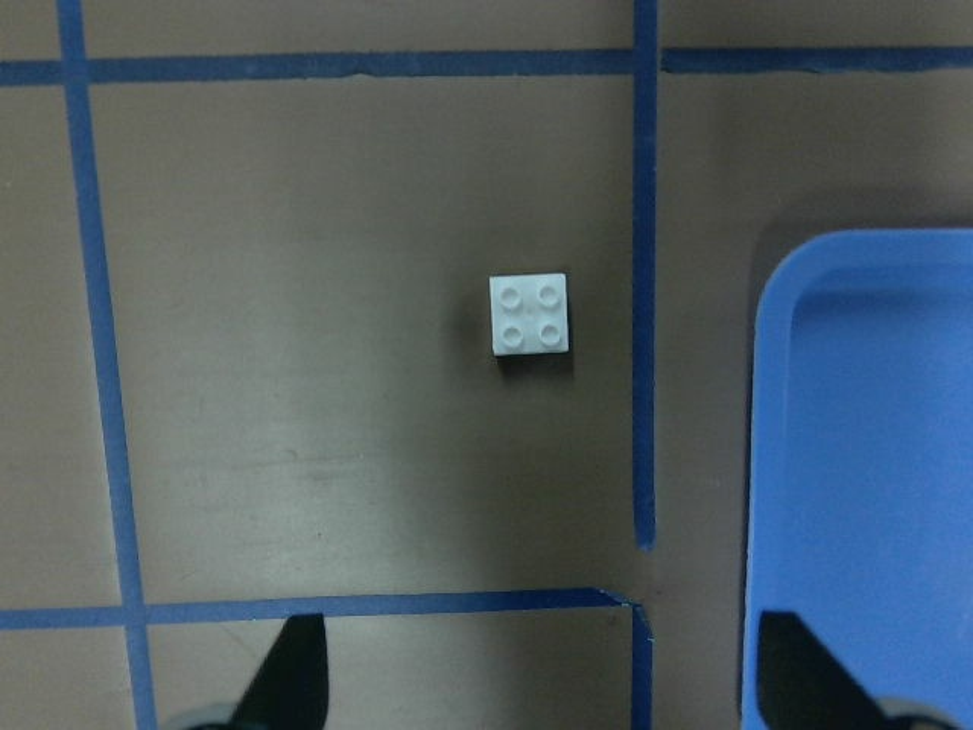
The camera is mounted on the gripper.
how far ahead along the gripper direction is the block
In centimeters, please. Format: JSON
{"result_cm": 14.2}

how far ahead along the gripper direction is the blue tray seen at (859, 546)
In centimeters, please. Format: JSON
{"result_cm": 15.1}

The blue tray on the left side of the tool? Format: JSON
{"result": false}

